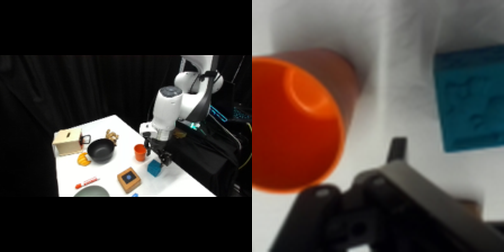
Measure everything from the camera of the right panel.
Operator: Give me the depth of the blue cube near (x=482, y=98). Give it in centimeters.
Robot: 17.8 centimeters
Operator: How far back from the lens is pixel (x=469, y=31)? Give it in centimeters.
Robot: 21.1 centimeters
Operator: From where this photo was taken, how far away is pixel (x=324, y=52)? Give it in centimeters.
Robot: 22.0 centimeters
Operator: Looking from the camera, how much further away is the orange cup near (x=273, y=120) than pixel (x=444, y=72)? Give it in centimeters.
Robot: 5.4 centimeters
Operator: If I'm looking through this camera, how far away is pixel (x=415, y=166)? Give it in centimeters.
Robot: 25.8 centimeters
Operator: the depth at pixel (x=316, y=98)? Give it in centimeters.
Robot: 24.8 centimeters
